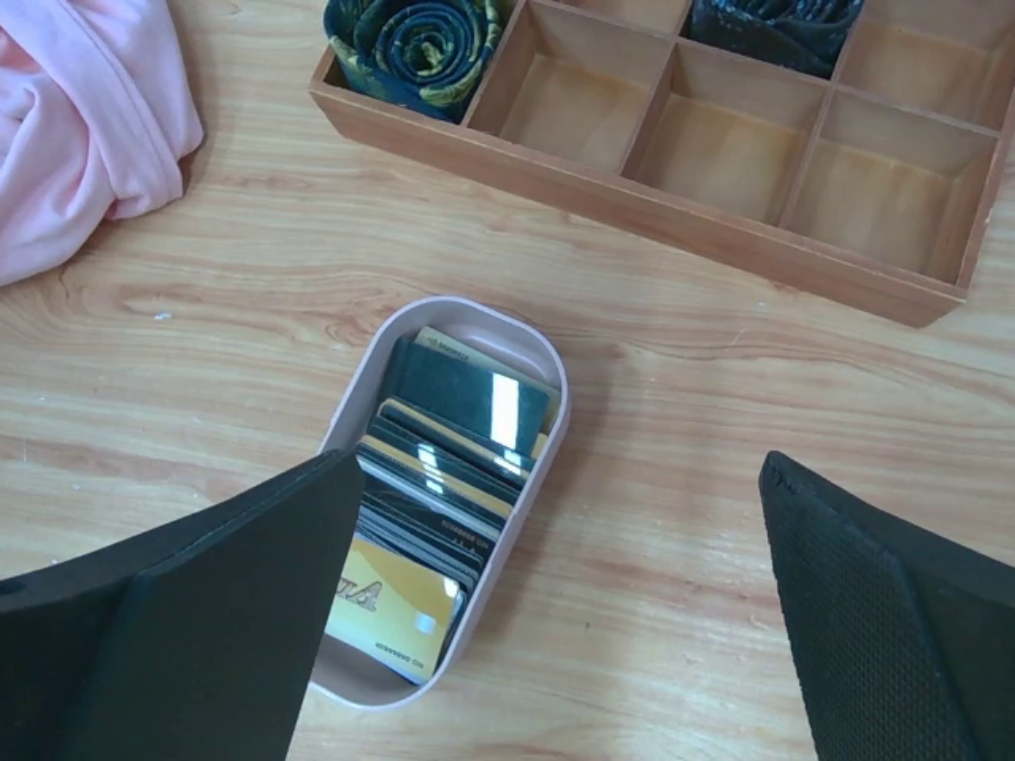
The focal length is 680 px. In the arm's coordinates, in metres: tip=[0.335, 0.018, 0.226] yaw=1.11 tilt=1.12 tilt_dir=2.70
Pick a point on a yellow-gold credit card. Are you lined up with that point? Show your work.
Yellow-gold credit card: at (395, 611)
Spot straight below the gripper: (589, 517)
Gap right in the picture ≈ -0.088 m
Gap up in the picture ≈ -0.044 m
Picture right, in the arm's axes = (cos(yaw), sin(yaw)) = (cos(1.11), sin(1.11)) = (0.445, 0.896)
Picture up, in the arm's axes = (-sin(yaw), cos(yaw)) = (-0.896, 0.445)
Move = gap right × picture right + gap up × picture up = -0.088 × (0.445, 0.896) + (-0.044) × (-0.896, 0.445) = (0.000, -0.098) m
New position = tip + move = (0.335, 0.018) + (0.000, -0.098) = (0.335, -0.080) m
Distance to move = √(0.000² + (-0.098)²) = 0.098 m
Lined up (within 0.02 m)? 0.098 ≥ 0.02, so no
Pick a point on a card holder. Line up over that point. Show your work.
Card holder: at (354, 680)
Spot straight below the gripper: (589, 517)
Gap right in the picture ≈ -0.107 m
Gap up in the picture ≈ -0.074 m
Picture right, in the arm's axes = (cos(yaw), sin(yaw)) = (cos(1.11), sin(1.11)) = (0.445, 0.896)
Picture up, in the arm's axes = (-sin(yaw), cos(yaw)) = (-0.896, 0.445)
Move = gap right × picture right + gap up × picture up = -0.107 × (0.445, 0.896) + (-0.074) × (-0.896, 0.445) = (0.019, -0.129) m
New position = tip + move = (0.335, 0.018) + (0.019, -0.129) = (0.354, -0.111) m
Distance to move = √(0.019² + (-0.129)²) = 0.130 m
Already lined up (within 0.02 m)? 0.130 ≥ 0.02, so no
